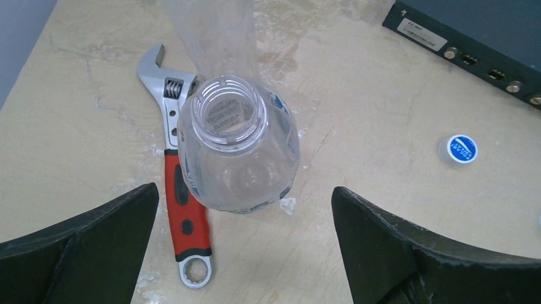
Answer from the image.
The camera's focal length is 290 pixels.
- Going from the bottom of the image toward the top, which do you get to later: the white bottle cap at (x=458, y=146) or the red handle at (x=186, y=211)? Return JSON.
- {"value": "the white bottle cap"}
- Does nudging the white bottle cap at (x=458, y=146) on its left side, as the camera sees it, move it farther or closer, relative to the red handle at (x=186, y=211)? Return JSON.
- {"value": "farther"}
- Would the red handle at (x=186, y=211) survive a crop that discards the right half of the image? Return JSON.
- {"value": "yes"}
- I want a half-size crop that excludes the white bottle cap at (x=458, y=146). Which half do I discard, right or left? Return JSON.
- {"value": "right"}
